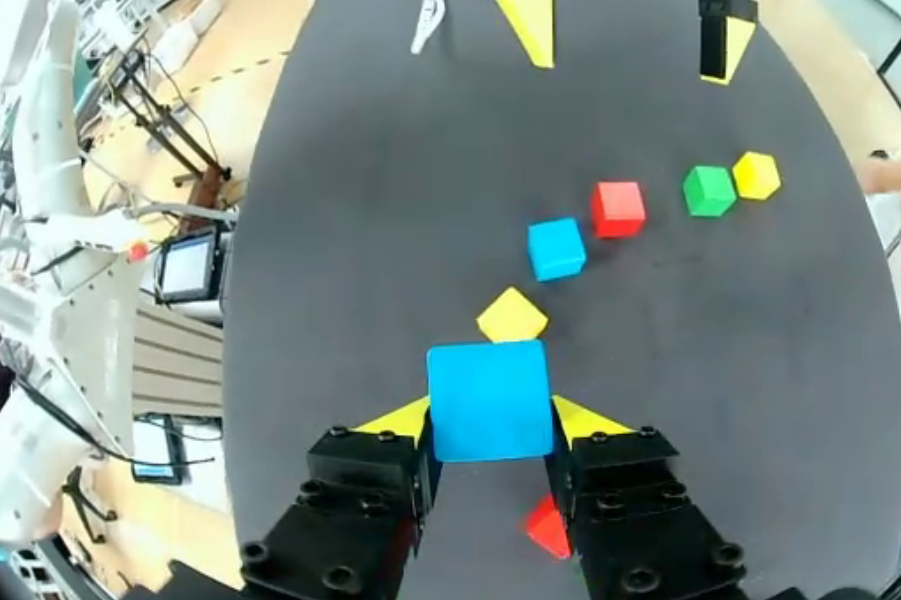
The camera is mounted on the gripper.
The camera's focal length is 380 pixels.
(1) For a 0.014 m opening, is the gripped blue cube at 489,388 narrow enough?
a) No b) Yes
Solution: a)
(2) What's the depth to the green cube at 710,193?
a) 0.25 m b) 0.14 m c) 0.46 m d) 0.86 m
Solution: a)
(3) What's the range from the camera to the gripped blue cube at 489,388?
a) 0.09 m b) 0.04 m
Solution: a)
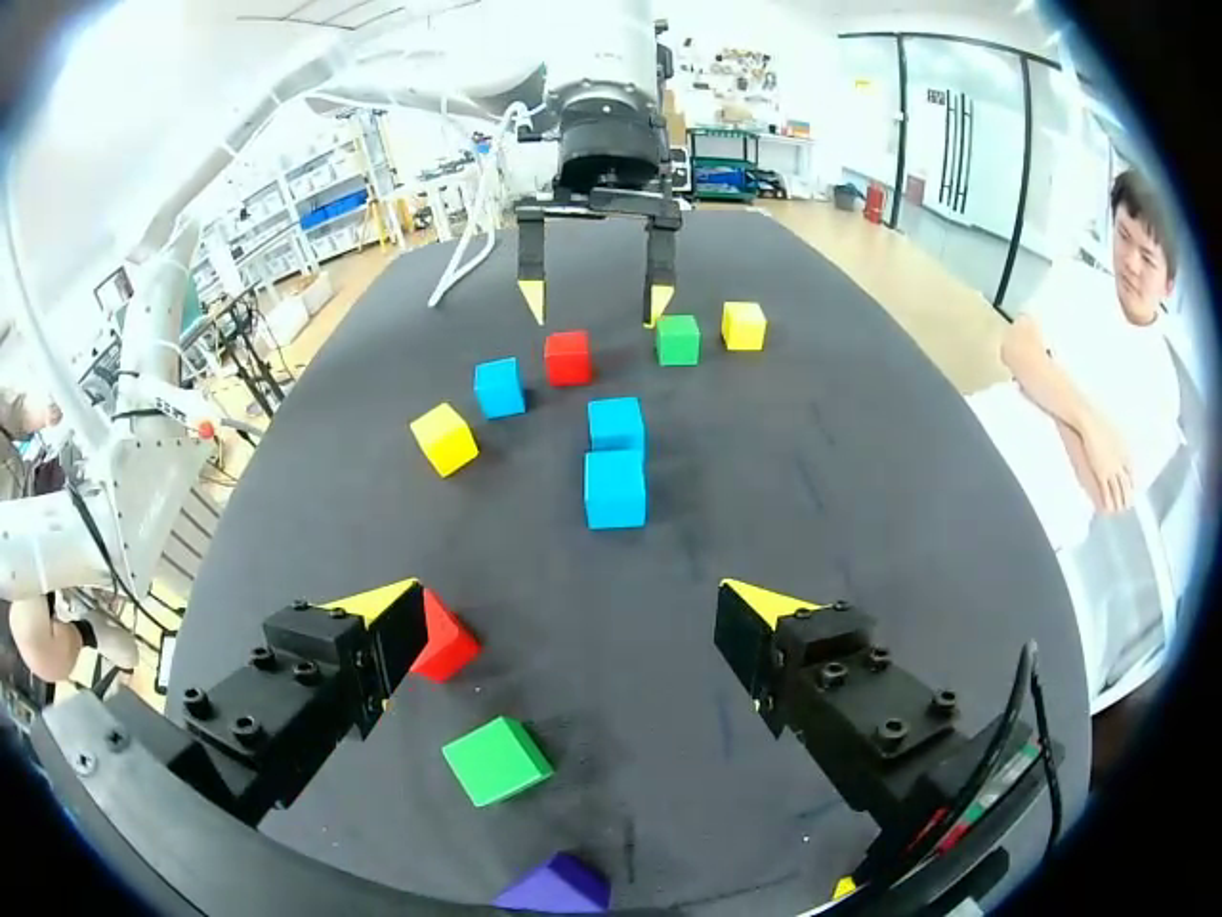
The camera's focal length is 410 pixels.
(4) For a 0.08 m opening, is the yellow cube at 443,434 narrow enough?
a) No b) Yes
Solution: b)
(5) What's the depth to the green cube at 676,329?
a) 0.29 m b) 1.18 m c) 2.39 m d) 0.58 m
Solution: a)
(6) What's the range from the camera to the blue cube at 617,497?
a) 0.28 m b) 0.14 m c) 0.39 m d) 0.20 m
Solution: d)
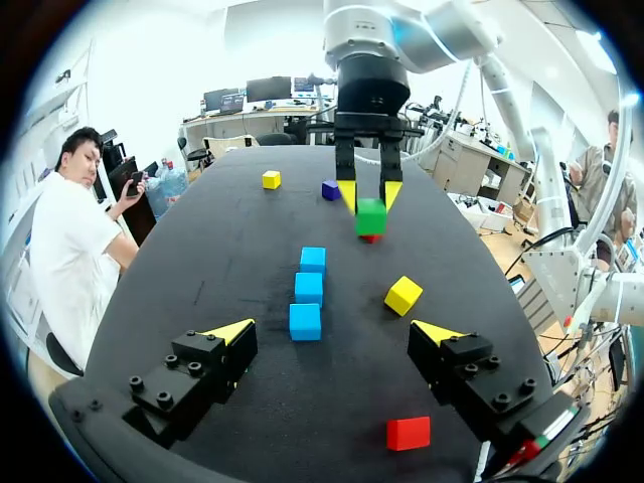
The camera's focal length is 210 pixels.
(7) What's the depth to the green cube at 372,211?
a) 0.10 m b) 0.22 m
Solution: b)
(8) What's the range from the camera to the blue cube at 305,326?
a) 0.19 m b) 0.31 m c) 0.12 m
Solution: a)
